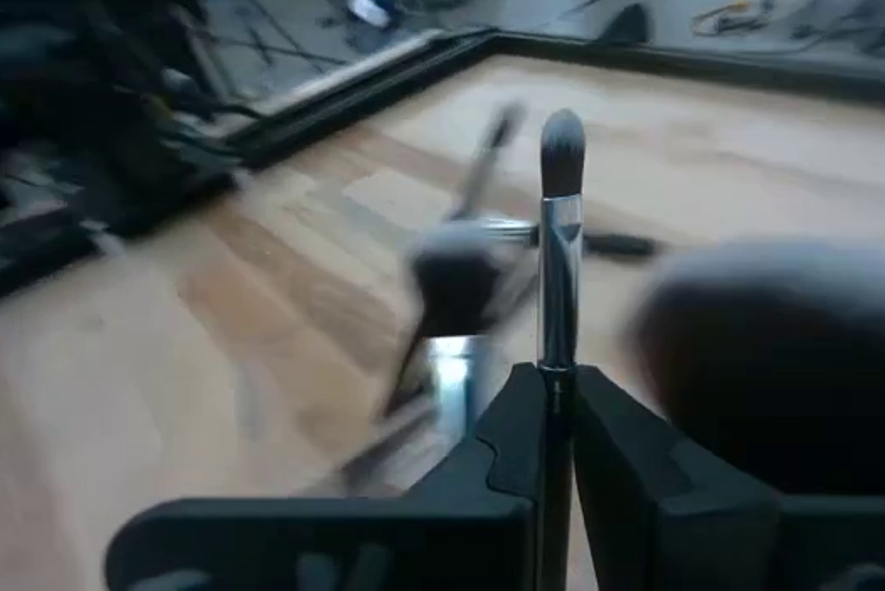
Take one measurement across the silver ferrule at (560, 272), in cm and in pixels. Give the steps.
Actual size ~ 3.0 cm
Edges: (560, 197), (560, 369)
Apparent size = 369 - 197 = 172 px
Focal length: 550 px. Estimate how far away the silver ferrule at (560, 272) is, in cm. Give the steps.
Distance = focal length * actual size / apparent size = 550 * 3.0 / 172 = 9.6 cm
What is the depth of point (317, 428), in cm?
23.5
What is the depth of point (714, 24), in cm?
299.2
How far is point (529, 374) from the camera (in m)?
0.101
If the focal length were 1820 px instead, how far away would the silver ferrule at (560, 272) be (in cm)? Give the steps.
Distance = focal length * actual size / apparent size = 1820 * 3.0 / 172 = 31.7 cm
